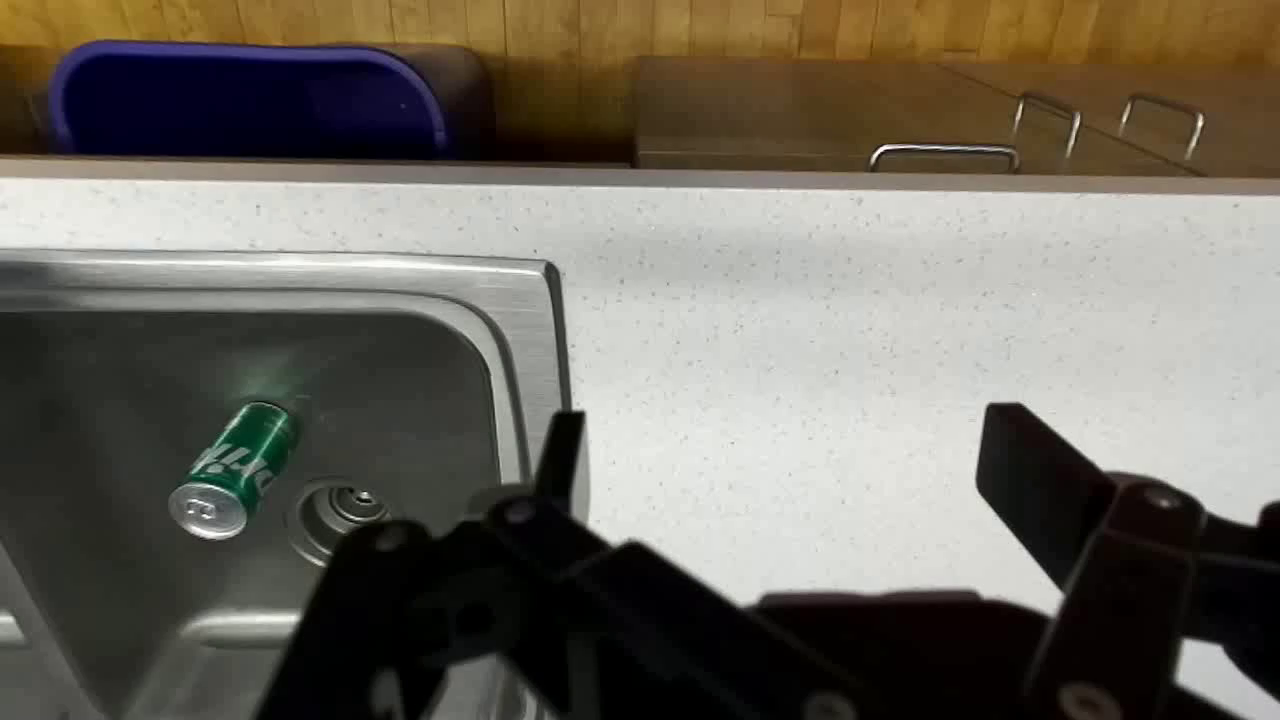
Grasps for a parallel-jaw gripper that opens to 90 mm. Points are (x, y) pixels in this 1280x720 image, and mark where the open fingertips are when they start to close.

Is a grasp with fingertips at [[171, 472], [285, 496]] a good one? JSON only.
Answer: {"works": true}

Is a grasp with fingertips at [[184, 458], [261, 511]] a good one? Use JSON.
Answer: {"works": true}

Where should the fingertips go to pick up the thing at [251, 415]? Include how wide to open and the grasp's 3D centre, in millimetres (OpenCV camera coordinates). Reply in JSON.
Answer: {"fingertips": [[179, 460], [273, 506]], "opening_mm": 74, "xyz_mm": [-321, 102, 560]}

